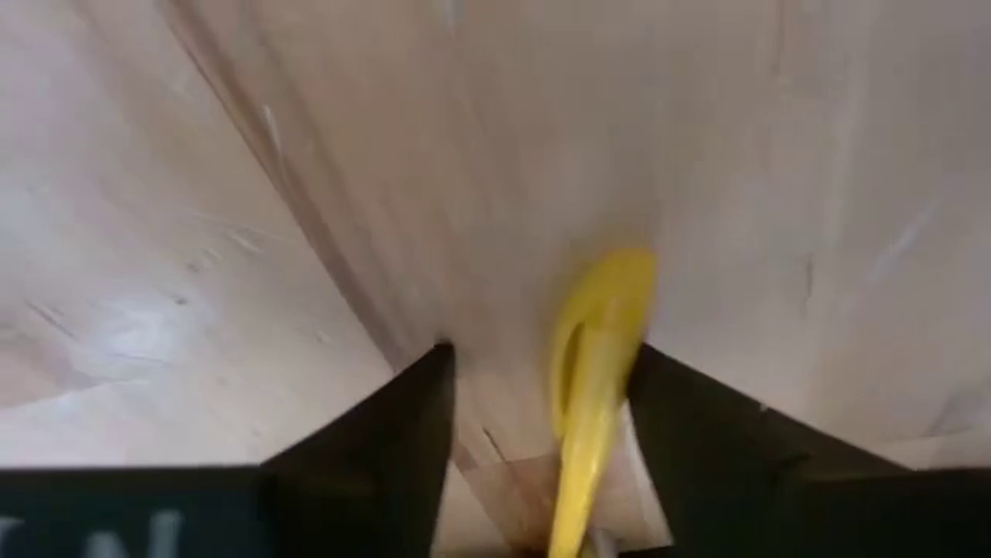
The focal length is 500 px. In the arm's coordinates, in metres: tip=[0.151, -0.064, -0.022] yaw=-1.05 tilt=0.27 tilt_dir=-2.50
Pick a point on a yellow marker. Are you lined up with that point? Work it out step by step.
Yellow marker: at (600, 326)
Spot straight below the gripper: (546, 371)
Offset right in the picture ≈ 0.009 m
Offset up in the picture ≈ 0.016 m
Picture right, in the arm's axes = (cos(yaw), sin(yaw)) = (cos(-1.05), sin(-1.05)) = (0.498, -0.867)
Picture up, in the arm's axes = (-sin(yaw), cos(yaw)) = (0.867, 0.498)
Move = offset right × picture right + offset up × picture up = 0.009 × (0.498, -0.867) + 0.016 × (0.867, 0.498) = (0.018, 0.000) m
Target = tip + move = (0.151, -0.064) + (0.018, 0.000) = (0.169, -0.064) m
Length of the move = √(0.018² + 0.000²) = 0.018 m
Lined up (within 0.02 m)? 0.018 < 0.02, so yes
